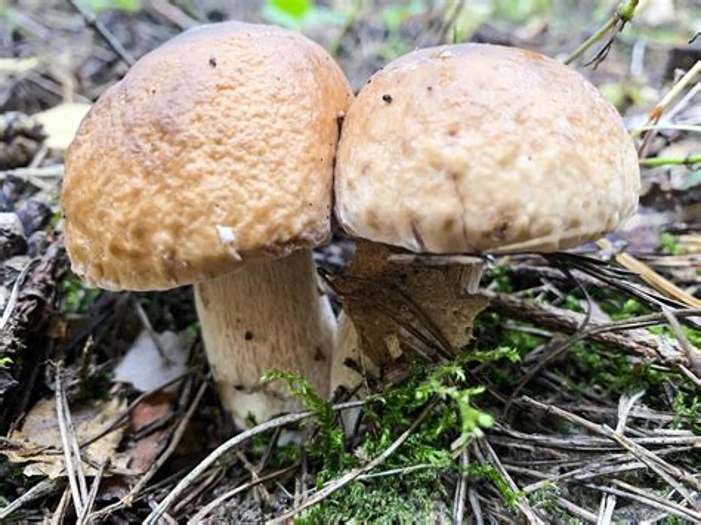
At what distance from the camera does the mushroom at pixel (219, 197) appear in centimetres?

20.0cm

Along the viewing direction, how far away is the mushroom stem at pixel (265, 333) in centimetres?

25.1cm

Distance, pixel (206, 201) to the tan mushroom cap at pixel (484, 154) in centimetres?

6.4cm

